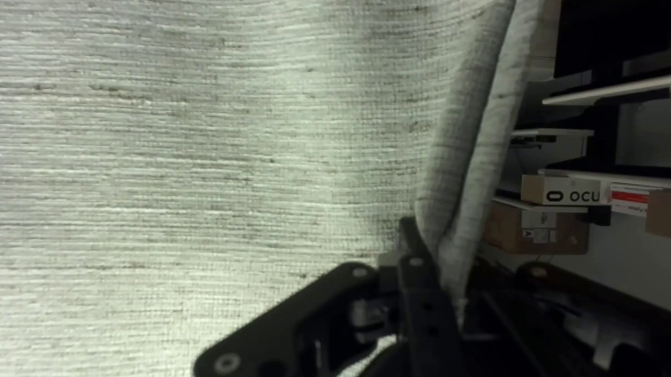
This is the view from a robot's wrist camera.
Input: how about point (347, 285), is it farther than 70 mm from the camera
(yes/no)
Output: Yes
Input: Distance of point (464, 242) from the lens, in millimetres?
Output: It's 133 mm away.
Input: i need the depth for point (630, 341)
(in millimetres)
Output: Estimated at 97 mm.
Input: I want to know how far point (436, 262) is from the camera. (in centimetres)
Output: Roughly 13.3 cm.
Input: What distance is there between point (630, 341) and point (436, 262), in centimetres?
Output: Around 5.4 cm, point to point.
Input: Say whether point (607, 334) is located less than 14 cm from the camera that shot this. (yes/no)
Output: Yes
